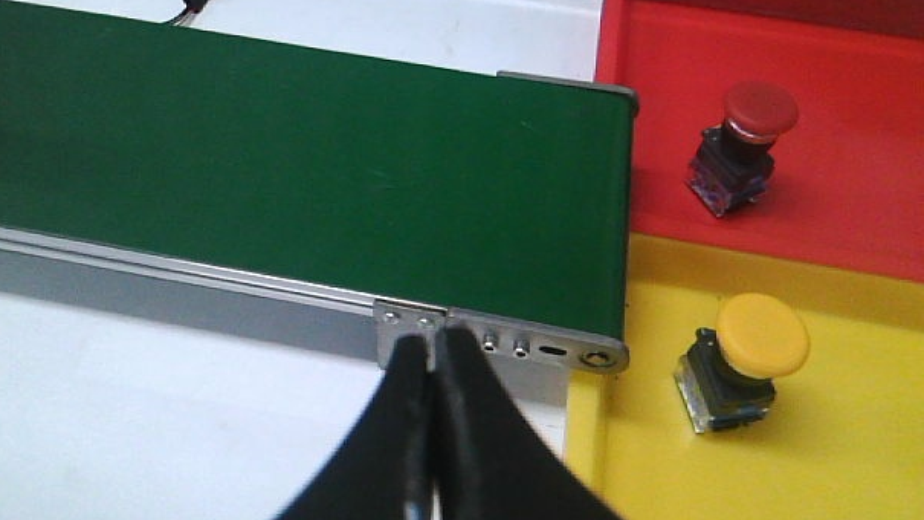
Could the gripper sweep through the whole right half of the photo and hit the yellow button located at (762, 337)? Answer: yes
If the image were cropped to keep only x < width / 2, would the red button located at (762, 110) be cut out? Answer: yes
If the left half of the photo were blacked out, could you still see the yellow button located at (762, 337)? Answer: yes
